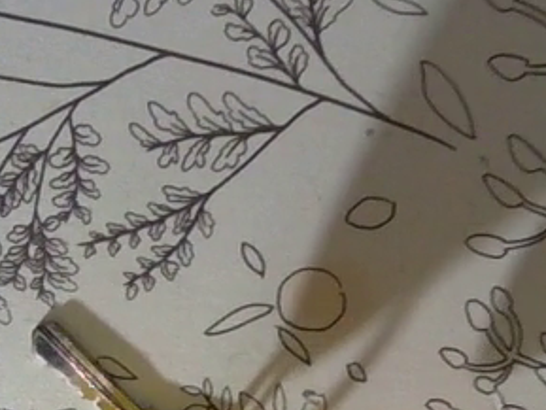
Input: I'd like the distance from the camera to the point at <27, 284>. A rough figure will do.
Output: 97 mm.
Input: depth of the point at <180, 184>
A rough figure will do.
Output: 95 mm.
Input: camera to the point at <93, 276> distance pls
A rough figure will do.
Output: 97 mm.
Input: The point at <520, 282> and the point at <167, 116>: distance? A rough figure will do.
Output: 51 mm.
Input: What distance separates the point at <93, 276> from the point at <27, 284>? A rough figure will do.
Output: 9 mm.
